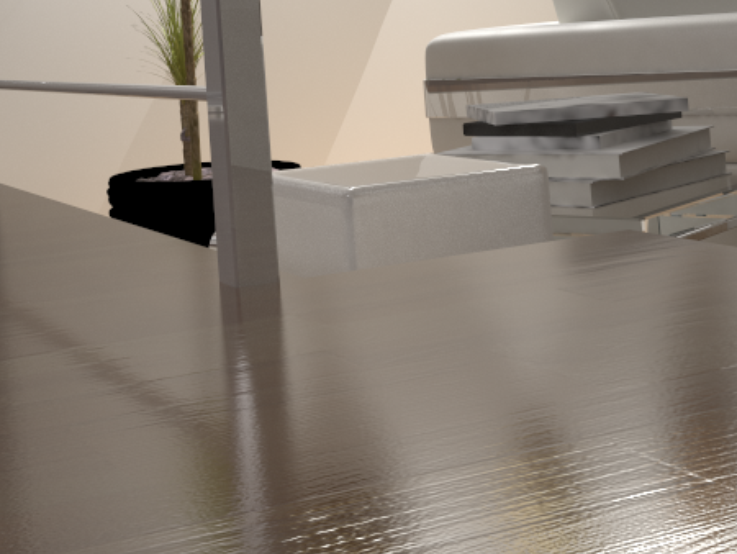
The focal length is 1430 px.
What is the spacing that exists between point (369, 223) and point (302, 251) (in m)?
0.10

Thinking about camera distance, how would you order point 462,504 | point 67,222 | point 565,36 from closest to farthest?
point 462,504 < point 67,222 < point 565,36

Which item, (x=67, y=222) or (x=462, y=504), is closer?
(x=462, y=504)

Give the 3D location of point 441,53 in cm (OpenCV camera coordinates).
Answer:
(12, -35, 228)

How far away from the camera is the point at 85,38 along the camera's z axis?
3149mm

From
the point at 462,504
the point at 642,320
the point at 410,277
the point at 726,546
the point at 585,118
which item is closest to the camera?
the point at 726,546

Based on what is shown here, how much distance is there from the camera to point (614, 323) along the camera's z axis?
74 centimetres

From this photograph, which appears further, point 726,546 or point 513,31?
point 513,31

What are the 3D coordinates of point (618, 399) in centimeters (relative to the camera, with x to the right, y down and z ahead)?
(10, 5, 61)

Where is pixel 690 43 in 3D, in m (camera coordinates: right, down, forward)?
(0.45, -0.33, 2.03)

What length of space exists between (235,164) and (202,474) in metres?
0.37

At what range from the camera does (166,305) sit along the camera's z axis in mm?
851

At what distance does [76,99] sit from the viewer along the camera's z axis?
316 cm

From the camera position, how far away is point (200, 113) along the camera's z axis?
10.8ft

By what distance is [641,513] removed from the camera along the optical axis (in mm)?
479

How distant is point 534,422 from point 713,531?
0.13 metres

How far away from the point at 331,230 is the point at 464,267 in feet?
0.85

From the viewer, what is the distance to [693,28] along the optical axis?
2.03 meters

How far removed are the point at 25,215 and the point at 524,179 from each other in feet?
1.49

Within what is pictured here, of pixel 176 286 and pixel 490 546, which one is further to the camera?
pixel 176 286

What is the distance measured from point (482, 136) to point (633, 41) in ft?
1.83

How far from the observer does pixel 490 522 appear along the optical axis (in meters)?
0.48

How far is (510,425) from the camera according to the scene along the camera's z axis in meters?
0.58
